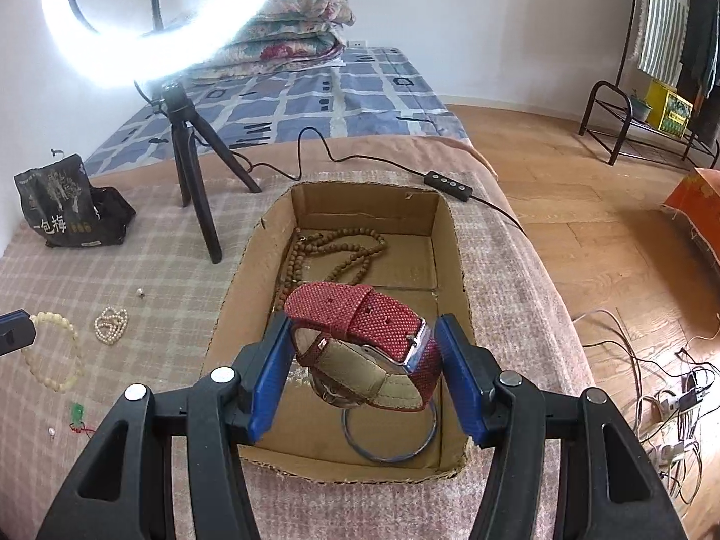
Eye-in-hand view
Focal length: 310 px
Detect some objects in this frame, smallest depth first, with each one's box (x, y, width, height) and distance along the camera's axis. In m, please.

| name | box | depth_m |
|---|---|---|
| pearl bracelet | [94, 306, 34, 40] | 0.251 |
| cardboard box | [204, 182, 270, 300] | 0.308 |
| brown bead necklace | [274, 228, 113, 82] | 0.327 |

